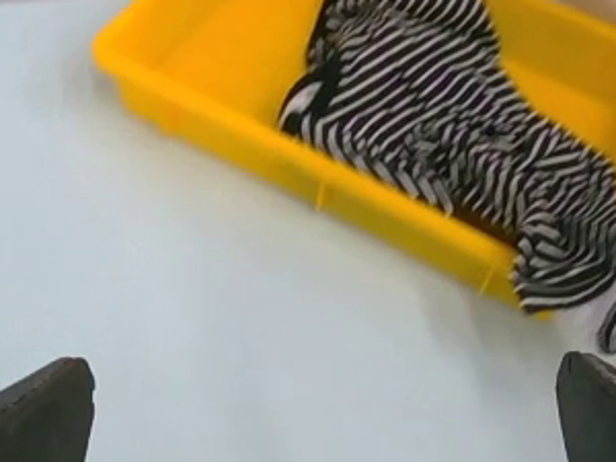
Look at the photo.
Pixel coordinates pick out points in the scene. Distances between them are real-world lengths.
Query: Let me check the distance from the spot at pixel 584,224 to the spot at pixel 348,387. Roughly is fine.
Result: 175mm
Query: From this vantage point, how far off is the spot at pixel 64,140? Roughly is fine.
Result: 584mm
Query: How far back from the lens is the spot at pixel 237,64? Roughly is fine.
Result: 638mm
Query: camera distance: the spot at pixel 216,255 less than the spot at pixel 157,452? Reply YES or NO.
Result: NO
